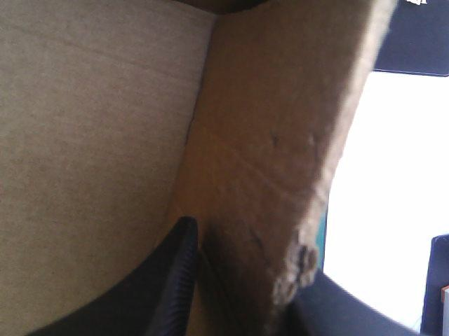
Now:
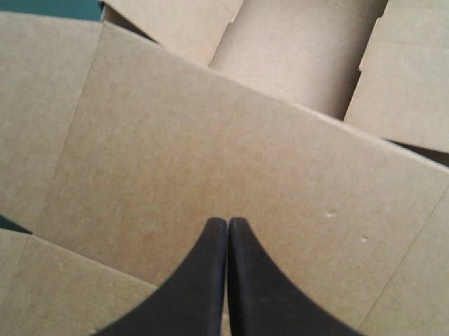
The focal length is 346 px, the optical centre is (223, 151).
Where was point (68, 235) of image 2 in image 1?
out of view
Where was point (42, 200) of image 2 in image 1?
out of view
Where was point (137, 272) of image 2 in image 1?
out of view
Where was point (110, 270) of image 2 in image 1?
out of view
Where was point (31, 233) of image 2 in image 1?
out of view
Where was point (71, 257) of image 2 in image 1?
out of view
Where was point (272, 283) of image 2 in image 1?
on the gripper
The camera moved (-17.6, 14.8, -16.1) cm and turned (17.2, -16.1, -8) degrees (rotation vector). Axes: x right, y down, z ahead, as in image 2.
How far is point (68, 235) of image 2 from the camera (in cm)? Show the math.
In image 1: out of view, so can't triangulate
Estimated depth ≈ 28.1 cm
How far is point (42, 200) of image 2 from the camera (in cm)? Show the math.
In image 1: out of view, so can't triangulate
Estimated depth ≈ 27.6 cm
